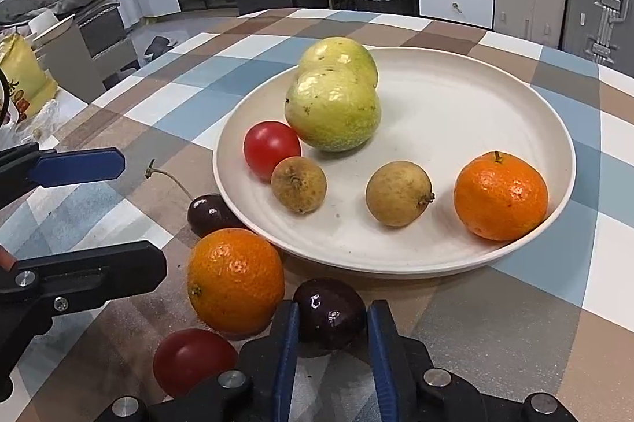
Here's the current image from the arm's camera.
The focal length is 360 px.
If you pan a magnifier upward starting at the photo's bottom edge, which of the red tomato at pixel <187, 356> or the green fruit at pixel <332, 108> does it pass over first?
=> the red tomato
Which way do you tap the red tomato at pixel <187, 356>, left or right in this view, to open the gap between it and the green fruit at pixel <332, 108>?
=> left
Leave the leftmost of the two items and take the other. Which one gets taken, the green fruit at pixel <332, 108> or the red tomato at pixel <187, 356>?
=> the green fruit
